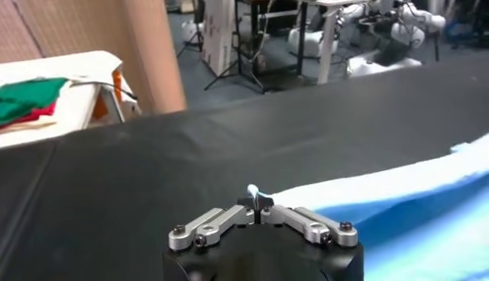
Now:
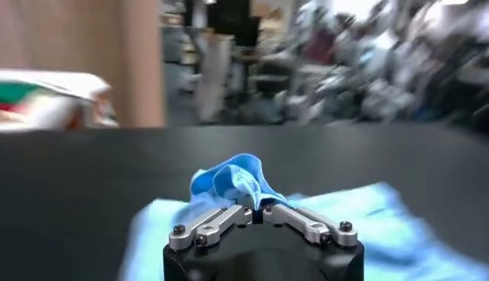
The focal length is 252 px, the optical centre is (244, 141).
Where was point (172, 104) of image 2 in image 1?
[181, 61]
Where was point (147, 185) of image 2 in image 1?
[205, 181]
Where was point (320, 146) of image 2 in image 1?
[368, 106]
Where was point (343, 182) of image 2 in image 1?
[404, 148]
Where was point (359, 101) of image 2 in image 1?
[382, 29]
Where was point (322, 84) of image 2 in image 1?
[342, 15]
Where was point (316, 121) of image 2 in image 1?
[335, 56]
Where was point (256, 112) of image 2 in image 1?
[268, 57]
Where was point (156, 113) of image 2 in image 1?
[172, 78]
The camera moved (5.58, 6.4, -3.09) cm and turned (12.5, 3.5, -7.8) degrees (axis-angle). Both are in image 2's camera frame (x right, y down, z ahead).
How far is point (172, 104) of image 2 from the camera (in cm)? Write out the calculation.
In image 1: (181, 61)
Lens distortion: small
With the camera's turn undone = (181, 61) rotated by (-12.5, -3.5, 7.8) degrees = (175, 109)
Parallax in y = 109 - 104 = 5 px, too small to triangulate
Depth ≈ 325.5 cm
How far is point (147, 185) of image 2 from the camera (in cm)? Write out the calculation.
In image 1: (205, 181)
Lens distortion: small
With the camera's turn undone = (205, 181) rotated by (-12.5, -3.5, 7.8) degrees = (177, 234)
Parallax in y = 234 - 185 = 49 px
Pixels from centre = 234 - 141 = 93 px
Depth = (focal length · move down - pixels from centre · move ahead) / parallax = (252 · 6.4 - 93 · (-3.09)) / 49 = (1612.8 - (-287.37)) / 49 = 1900.17 / 49 = 38.8 cm
